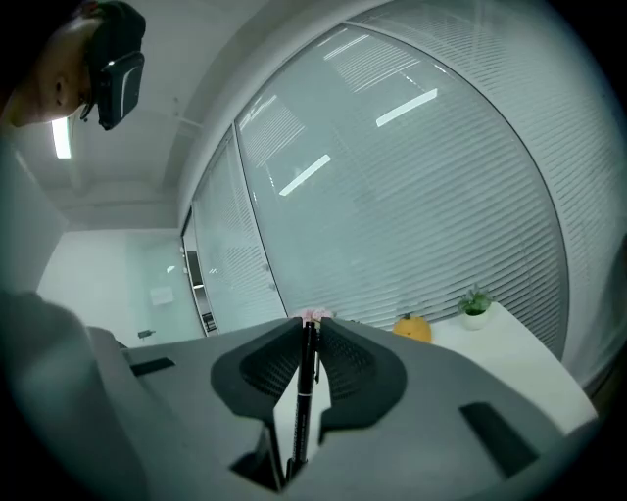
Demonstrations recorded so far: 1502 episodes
Q: In terms of distance from the camera, does the spot at (360, 253) exceed the orange fruit seen at (412, 329)?
A: Yes
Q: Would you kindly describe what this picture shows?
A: A fisheye view from a gripper with dark jaws shows a white surface holding a round orange object and a small potted plant, in front of large glass panels with blinds, with part of a person's head at the upper left.
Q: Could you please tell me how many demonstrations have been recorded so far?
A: 1502 episodes
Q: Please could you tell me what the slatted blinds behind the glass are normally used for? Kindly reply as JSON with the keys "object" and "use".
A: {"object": "blinds", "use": "controlling light and providing privacy"}
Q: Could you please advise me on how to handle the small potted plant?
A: Hold it gently by its pot and keep it upright so the leaves aren't crushed and nothing spills.
